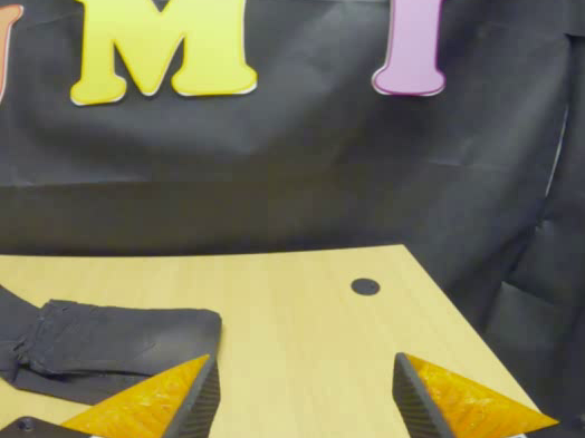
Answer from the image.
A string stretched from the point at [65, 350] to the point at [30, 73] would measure 58.0 centimetres.
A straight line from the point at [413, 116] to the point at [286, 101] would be 27.2 centimetres long.
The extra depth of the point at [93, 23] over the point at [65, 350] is 9.0 centimetres.
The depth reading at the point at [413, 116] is 69.2 centimetres.
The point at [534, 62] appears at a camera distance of 65.4 centimetres.
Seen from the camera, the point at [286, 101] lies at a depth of 63.0 centimetres.
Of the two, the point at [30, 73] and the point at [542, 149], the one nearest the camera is the point at [30, 73].
